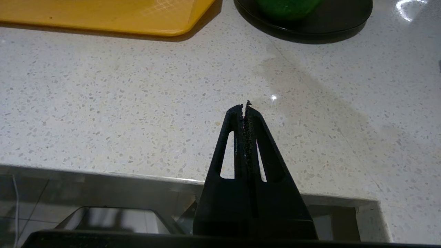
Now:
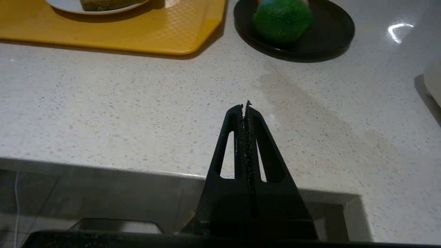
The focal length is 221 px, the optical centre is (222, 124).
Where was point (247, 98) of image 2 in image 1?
[248, 88]
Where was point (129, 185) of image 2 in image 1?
[114, 189]
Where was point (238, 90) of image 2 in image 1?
[237, 77]
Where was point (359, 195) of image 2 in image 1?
[377, 202]
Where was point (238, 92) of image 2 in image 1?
[237, 80]
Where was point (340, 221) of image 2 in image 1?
[352, 227]
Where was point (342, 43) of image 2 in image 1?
[358, 20]
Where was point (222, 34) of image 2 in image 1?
[219, 11]
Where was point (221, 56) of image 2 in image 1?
[218, 37]
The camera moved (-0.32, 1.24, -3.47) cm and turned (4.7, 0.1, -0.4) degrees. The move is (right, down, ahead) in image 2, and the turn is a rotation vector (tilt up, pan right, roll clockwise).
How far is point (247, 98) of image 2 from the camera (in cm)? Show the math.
Same point in image 1: (248, 88)
Lens distortion: small
Corrected for the turn = (248, 88) rotated by (-4.7, -0.1, 0.4) degrees = (248, 107)
Disparity in y = 107 − 98 = 9 px, too small to triangulate
Estimated depth ≈ 28.3 cm
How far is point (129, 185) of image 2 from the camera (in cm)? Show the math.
Same point in image 1: (114, 189)
Lens distortion: small
Corrected for the turn = (114, 189) rotated by (-4.7, -0.1, 0.4) degrees = (110, 209)
Disparity in y = 209 − 185 = 24 px
Pixels from centre = 209 − 124 = 85 px
Depth = (focal length × move down − pixels from centre × move ahead) ÷ disparity = (221 × 1.24 − 85 × (-3.47)) ÷ 24 = (274.04 − (-294.95)) ÷ 24 = 568.99 ÷ 24 = 23.7 cm
